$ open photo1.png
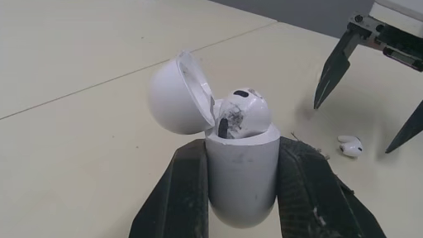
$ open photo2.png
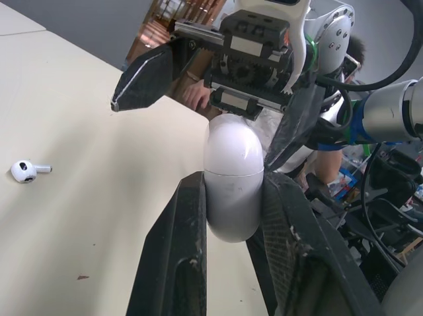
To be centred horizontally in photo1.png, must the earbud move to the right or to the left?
left
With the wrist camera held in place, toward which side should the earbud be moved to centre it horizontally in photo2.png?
right
